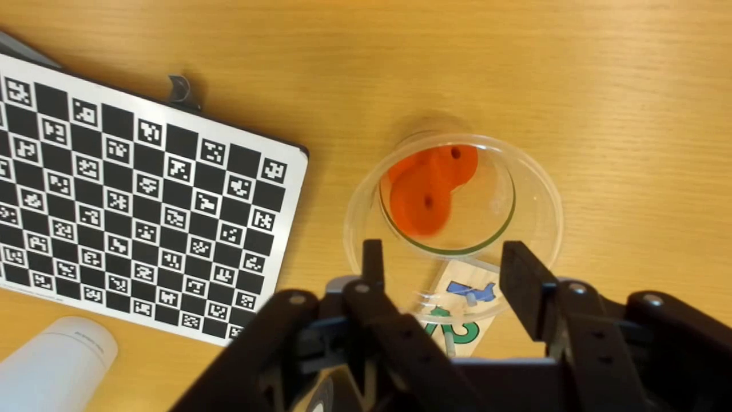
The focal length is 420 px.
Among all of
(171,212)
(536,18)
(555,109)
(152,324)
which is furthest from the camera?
(152,324)

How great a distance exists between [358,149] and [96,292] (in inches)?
9.66

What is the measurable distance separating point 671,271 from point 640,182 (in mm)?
82

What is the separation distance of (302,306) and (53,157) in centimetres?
26.0

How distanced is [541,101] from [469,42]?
0.059 m

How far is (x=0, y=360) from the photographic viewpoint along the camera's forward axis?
1.294ft

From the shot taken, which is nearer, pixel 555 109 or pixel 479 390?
pixel 479 390

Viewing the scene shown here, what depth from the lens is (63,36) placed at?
10.23 inches

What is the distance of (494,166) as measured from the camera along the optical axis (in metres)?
0.282

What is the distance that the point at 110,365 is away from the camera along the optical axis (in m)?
0.389

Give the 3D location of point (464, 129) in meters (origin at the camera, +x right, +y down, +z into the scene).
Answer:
(0.063, -0.052, 0.273)

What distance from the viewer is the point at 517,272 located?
15.1 cm

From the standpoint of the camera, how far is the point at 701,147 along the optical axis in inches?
10.67

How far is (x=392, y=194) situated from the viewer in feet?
0.836

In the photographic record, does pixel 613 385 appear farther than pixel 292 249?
No

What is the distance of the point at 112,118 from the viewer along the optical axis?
0.261 metres

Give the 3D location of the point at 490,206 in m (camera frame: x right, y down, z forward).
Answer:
(0.087, -0.001, 0.296)
